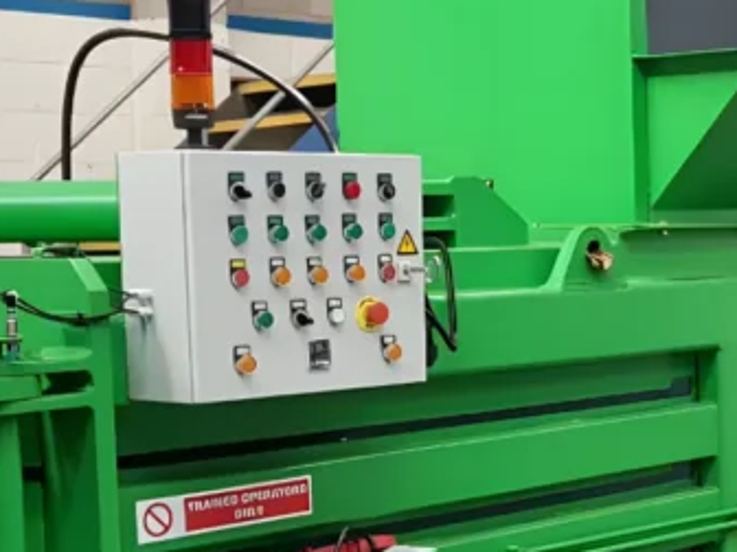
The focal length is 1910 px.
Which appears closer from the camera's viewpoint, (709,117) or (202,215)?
(202,215)

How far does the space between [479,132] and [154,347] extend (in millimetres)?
1342

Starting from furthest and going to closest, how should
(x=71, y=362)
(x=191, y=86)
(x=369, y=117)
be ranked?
(x=369, y=117) > (x=191, y=86) > (x=71, y=362)

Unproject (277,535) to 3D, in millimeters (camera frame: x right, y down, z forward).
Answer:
(-131, 380, 2847)

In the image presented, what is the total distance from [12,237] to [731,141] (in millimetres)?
1260

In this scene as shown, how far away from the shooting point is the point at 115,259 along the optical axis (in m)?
2.75

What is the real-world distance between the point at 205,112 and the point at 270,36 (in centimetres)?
486

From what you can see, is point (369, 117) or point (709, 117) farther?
point (369, 117)

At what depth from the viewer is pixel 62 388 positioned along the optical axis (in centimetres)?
256

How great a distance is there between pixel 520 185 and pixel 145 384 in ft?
4.18

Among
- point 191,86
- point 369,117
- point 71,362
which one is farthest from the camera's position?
point 369,117

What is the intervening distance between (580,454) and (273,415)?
0.64 m

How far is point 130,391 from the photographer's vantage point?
8.56 feet

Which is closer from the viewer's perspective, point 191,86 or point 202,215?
point 202,215

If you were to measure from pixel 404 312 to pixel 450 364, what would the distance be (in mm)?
202

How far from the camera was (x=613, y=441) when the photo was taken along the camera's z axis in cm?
325

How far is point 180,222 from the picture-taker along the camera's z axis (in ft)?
8.30

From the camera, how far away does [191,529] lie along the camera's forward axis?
2711mm

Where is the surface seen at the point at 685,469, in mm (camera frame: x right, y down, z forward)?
(577, 355, 3471)

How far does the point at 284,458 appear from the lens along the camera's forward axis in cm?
284

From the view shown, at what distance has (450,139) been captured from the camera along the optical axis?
3835 millimetres

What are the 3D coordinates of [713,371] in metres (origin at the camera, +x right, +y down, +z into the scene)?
(0.63, 0.17, 3.47)

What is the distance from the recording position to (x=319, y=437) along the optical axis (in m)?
2.92
